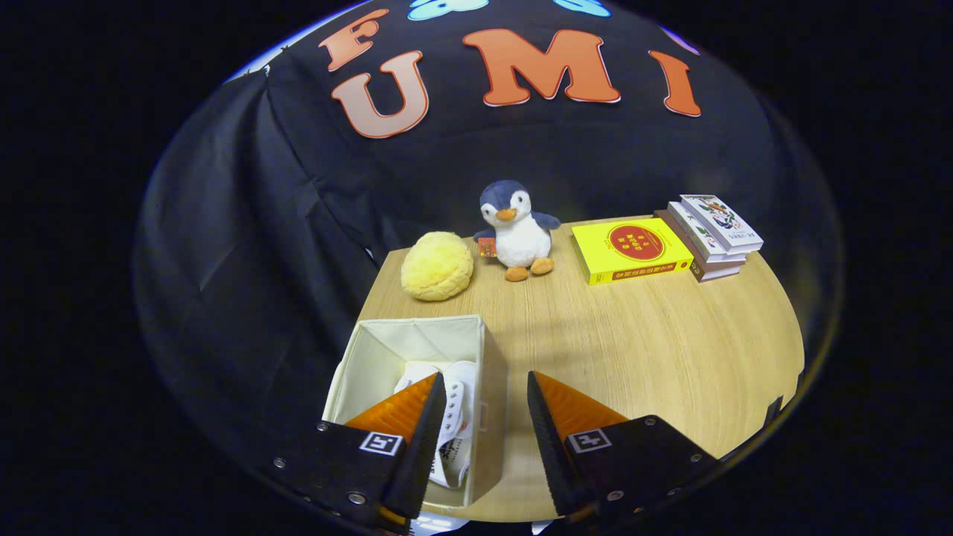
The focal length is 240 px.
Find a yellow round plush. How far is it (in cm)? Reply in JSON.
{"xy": [438, 265], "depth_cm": 46.9}
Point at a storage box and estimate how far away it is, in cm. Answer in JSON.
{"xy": [417, 356], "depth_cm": 39.5}
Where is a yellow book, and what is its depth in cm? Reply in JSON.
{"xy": [630, 249], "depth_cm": 46.6}
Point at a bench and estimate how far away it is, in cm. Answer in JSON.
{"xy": [641, 351], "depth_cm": 33.7}
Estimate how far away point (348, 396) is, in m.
0.26
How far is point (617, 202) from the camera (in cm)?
62.8
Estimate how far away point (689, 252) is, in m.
0.41
